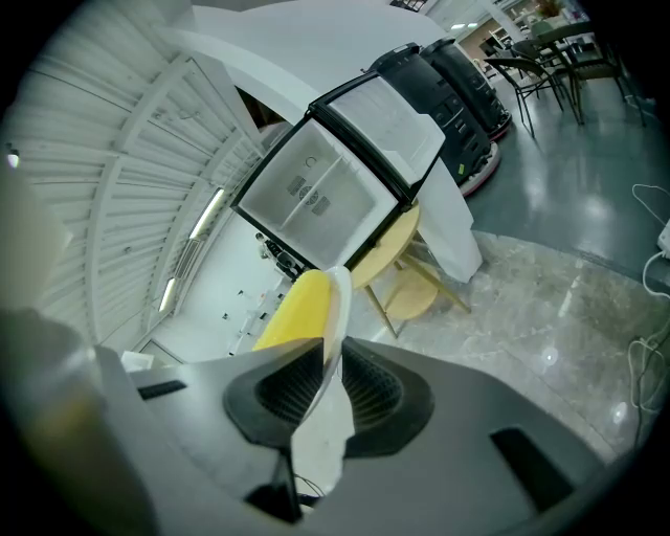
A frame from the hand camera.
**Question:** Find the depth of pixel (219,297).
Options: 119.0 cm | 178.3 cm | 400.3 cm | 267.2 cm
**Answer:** 400.3 cm

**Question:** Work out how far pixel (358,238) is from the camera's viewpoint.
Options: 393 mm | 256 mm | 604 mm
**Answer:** 604 mm

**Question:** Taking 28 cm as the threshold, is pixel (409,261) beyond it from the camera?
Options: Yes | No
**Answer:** Yes

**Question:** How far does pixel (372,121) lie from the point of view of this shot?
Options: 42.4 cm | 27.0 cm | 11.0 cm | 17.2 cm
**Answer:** 42.4 cm

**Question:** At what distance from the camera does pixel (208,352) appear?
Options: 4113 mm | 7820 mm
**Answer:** 4113 mm

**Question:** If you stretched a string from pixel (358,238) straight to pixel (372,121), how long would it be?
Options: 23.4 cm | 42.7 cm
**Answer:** 42.7 cm

